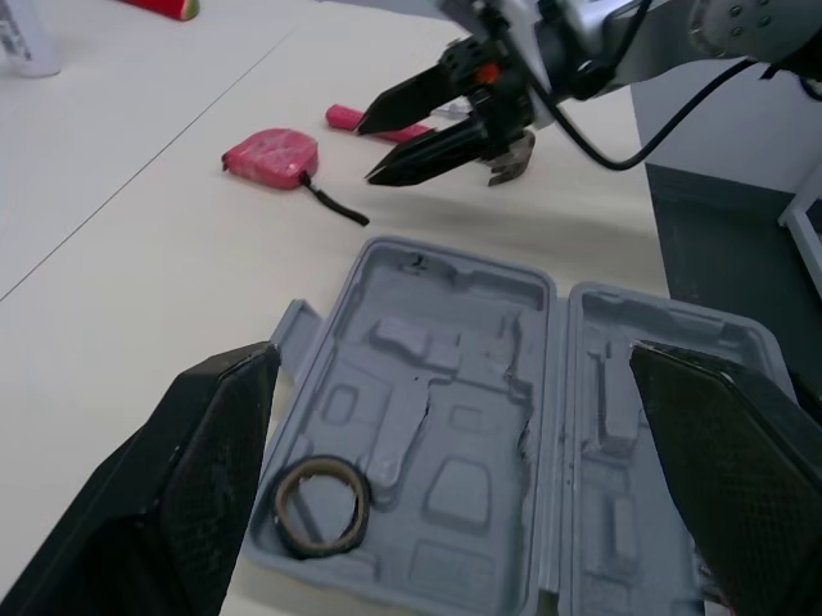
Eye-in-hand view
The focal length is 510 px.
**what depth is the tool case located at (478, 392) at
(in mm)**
266mm

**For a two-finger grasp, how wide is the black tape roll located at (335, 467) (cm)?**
4.0cm

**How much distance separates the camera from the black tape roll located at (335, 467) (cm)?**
22.0cm

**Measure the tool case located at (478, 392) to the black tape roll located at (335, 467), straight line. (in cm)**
8.5cm

